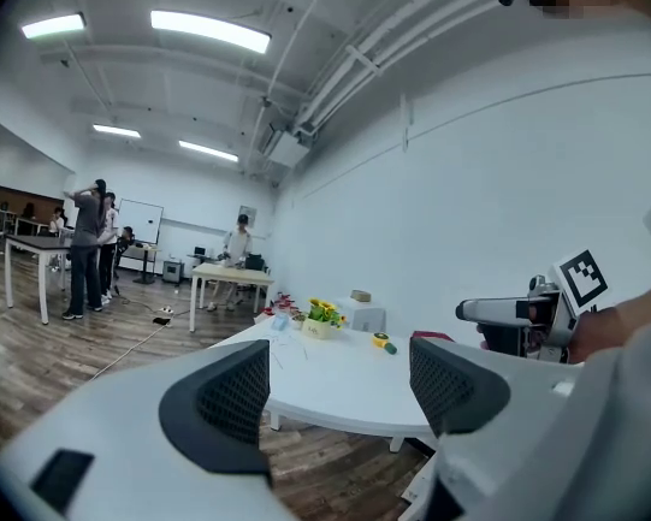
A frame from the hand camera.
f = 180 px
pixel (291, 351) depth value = 62.6 centimeters.
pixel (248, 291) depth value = 436.7 centimeters.
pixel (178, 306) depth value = 266.3 centimeters.
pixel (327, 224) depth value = 222.7 centimeters.
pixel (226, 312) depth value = 301.5 centimeters.
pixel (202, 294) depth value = 288.5 centimeters.
